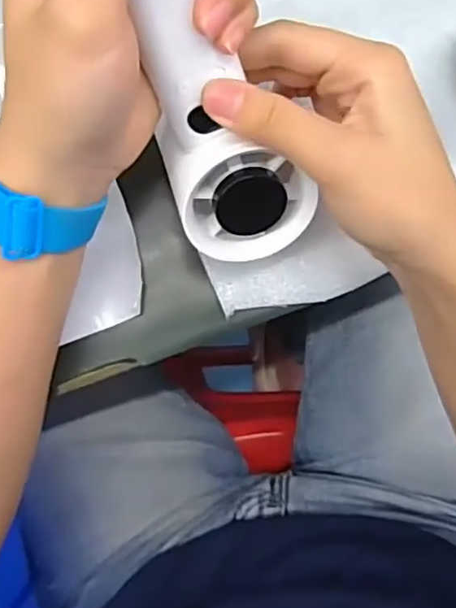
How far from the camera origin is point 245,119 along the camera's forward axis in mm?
222

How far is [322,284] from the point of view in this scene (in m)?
0.313

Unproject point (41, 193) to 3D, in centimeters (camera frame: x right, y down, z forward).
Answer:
(-6.3, -3.9, 22.1)

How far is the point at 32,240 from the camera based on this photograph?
0.227 m

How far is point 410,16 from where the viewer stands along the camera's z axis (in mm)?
311

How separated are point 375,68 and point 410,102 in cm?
1.8

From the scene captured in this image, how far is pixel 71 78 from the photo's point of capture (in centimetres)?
19.1

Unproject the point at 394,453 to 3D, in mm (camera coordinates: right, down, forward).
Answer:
(127, 109, 483)

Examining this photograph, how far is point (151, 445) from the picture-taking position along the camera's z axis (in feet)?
1.637

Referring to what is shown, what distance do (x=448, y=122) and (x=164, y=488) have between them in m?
0.325

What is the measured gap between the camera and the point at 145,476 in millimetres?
487

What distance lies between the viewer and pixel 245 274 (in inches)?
12.28

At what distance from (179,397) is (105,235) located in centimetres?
27.6

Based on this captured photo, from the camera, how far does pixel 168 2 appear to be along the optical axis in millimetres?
201

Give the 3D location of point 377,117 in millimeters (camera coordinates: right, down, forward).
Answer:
(55, -69, 224)
